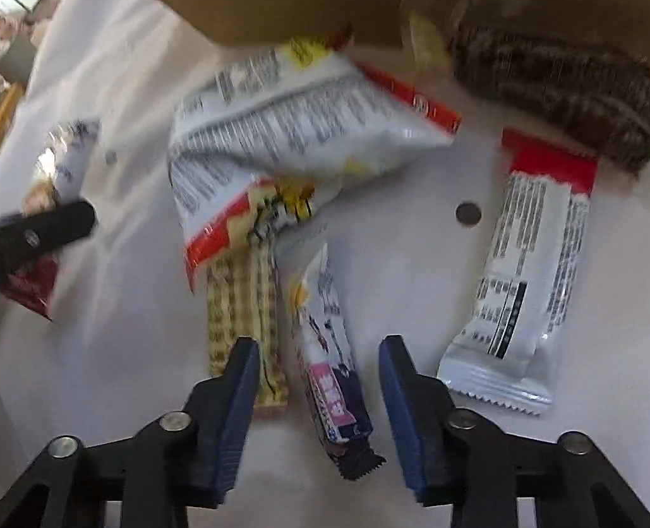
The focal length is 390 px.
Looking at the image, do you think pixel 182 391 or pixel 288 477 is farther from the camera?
pixel 182 391

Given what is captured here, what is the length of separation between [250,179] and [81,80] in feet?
0.713

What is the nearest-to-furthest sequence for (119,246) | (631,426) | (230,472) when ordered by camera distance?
(230,472) → (631,426) → (119,246)

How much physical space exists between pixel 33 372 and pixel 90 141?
144 mm

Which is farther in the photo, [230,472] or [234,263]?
[234,263]

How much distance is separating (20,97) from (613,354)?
1.640 meters

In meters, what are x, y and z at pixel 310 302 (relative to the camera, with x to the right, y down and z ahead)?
(-0.005, 0.013, 0.136)

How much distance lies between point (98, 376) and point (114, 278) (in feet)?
0.172

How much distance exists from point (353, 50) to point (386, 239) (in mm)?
98

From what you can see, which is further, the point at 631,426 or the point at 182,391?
the point at 182,391

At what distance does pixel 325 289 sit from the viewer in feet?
0.468

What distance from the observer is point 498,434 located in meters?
0.072

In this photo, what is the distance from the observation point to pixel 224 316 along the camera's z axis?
150mm

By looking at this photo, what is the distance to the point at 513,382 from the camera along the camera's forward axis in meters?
0.122

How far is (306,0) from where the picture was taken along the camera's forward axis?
13.8 centimetres

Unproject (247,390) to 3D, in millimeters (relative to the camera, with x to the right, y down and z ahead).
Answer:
(-22, 35, 104)

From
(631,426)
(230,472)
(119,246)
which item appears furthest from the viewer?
(119,246)

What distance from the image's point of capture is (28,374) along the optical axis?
0.180 meters

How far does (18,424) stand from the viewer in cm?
17.6

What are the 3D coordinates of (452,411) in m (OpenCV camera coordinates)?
(0.030, 0.035, 0.084)

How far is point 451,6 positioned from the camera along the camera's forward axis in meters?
0.114

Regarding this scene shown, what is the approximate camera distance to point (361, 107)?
126mm

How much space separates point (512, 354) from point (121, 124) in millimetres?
239
